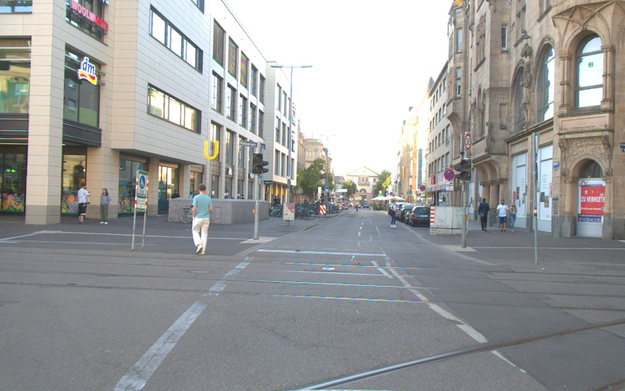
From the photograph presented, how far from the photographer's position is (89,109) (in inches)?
1168

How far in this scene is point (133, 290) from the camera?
9.35 m

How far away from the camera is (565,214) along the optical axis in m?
23.0

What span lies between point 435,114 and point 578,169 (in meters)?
49.2

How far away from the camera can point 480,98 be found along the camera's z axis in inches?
1449

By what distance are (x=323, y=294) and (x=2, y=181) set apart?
87.6 ft

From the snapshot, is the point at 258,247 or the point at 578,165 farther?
the point at 578,165

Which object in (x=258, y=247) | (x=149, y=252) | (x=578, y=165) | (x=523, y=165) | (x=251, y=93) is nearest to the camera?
(x=149, y=252)

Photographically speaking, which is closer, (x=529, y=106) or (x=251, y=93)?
(x=529, y=106)

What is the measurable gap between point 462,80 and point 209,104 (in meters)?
22.6

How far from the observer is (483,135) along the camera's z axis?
36880mm

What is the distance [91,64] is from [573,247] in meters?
23.6

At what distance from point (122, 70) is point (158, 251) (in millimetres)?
17190

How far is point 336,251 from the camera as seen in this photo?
17.4m

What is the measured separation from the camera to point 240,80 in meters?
57.2

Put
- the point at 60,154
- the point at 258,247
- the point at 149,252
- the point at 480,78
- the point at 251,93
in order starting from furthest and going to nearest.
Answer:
1. the point at 251,93
2. the point at 480,78
3. the point at 60,154
4. the point at 258,247
5. the point at 149,252

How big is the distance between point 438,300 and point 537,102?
22528 millimetres

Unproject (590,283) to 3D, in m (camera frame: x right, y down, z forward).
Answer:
(6.21, 1.86, 11.82)

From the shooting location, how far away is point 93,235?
20710 mm

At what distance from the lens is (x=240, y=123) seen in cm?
5776

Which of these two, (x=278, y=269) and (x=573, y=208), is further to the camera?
(x=573, y=208)

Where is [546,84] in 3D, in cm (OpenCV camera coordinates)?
(1201, -542, 2715)

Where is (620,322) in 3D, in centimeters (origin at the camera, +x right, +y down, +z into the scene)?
(445, 175, 767)
